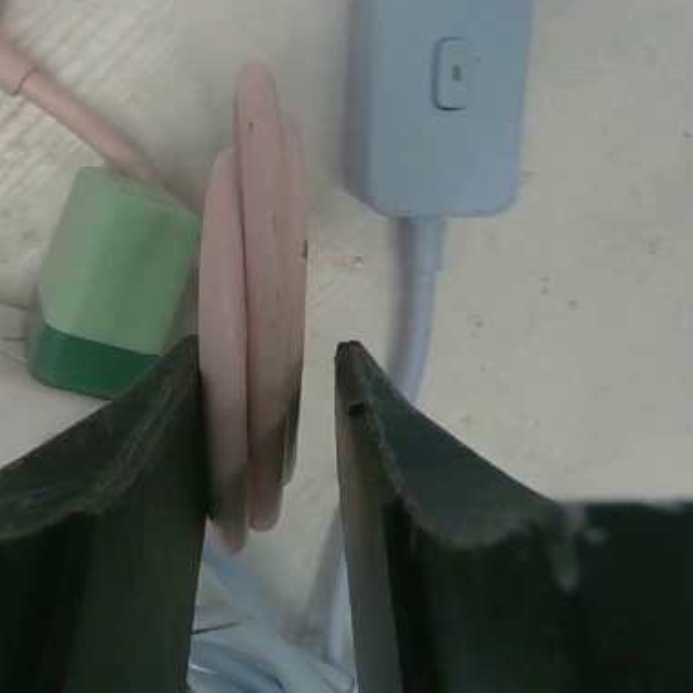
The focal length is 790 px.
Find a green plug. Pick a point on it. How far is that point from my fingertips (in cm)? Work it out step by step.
Where the fingertips would meet: at (273, 354), depth ≈ 14.9 cm
Green plug: at (119, 262), depth ≈ 18.6 cm
Forward = object depth - fingertip depth = 18.6 - 14.9 = 3.7 cm
Right of the fingertips ≈ -3.7 cm
Down from the fingertips ≈ -1.7 cm
Distance = √(forward² + right² + down²) = √(3.7² + (-3.7)² + (-1.7)²) = 5.5 cm
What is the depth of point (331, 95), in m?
0.230
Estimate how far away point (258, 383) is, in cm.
12.8
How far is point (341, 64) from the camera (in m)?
0.229
